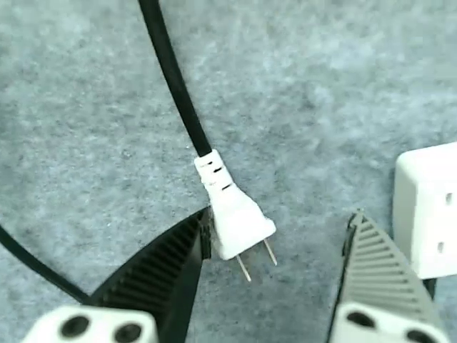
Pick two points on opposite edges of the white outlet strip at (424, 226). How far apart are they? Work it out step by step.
Actual span ≈ 5.0 cm
Edge pixels: (424, 148), (424, 279)
Apparent span = 279 − 148 = 131 px
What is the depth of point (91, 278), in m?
0.146
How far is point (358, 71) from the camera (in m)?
0.108
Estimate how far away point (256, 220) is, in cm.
12.2
